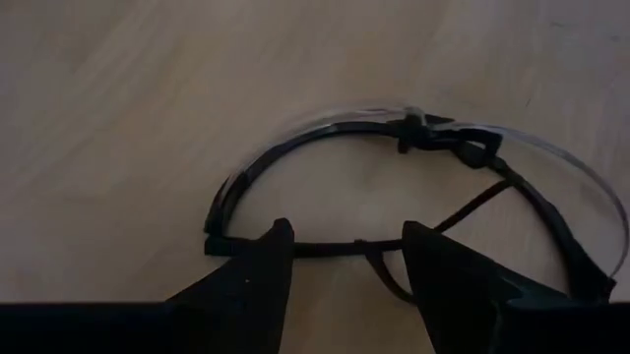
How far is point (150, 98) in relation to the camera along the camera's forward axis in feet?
0.433

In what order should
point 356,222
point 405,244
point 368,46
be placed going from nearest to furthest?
point 405,244 → point 356,222 → point 368,46

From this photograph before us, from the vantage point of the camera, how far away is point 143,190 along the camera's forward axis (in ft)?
0.399

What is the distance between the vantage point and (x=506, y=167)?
139 millimetres

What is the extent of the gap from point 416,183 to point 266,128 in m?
0.067

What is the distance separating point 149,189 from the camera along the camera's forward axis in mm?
122

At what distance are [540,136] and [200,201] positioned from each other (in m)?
0.152

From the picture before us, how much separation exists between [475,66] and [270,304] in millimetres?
144

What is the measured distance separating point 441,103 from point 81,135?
153mm

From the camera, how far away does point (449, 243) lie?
8.6 cm

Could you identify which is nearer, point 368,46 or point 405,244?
point 405,244

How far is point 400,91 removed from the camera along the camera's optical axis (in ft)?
0.474

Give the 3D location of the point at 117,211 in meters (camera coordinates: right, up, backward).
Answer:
(-0.075, -0.012, -0.119)

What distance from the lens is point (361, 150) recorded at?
0.135 m

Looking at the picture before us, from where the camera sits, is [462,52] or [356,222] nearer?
[356,222]

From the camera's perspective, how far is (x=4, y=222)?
4.48 inches

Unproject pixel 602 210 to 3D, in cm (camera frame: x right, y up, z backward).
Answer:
(12.5, -1.4, -13.8)
